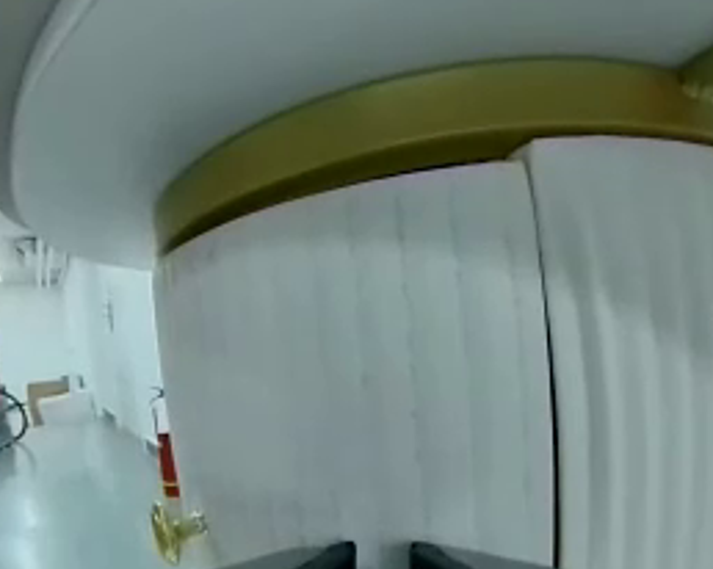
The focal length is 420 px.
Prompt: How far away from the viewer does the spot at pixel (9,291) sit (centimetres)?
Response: The camera is 559.2 cm from the spot at pixel (9,291).

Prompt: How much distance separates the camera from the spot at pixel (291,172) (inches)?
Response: Looks like 4.8 in.

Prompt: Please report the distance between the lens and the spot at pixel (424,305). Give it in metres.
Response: It's roughly 0.101 m from the lens.

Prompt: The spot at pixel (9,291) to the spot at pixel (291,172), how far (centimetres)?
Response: About 767.6 cm, straight-line.

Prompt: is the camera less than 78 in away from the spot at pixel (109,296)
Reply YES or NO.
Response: NO

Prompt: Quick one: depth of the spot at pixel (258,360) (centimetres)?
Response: Looks like 12.0 cm.

